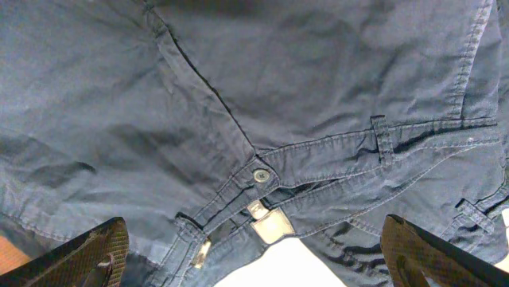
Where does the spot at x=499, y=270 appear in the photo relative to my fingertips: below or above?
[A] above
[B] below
[B] below
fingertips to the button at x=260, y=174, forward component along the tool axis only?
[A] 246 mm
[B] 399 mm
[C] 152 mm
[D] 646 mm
[C] 152 mm
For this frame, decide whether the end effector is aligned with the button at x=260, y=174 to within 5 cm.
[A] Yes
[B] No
[B] No
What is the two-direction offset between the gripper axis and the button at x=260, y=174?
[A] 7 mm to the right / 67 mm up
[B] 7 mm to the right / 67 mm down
[B] 7 mm to the right / 67 mm down
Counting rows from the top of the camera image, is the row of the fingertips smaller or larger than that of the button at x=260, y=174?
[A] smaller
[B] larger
[B] larger
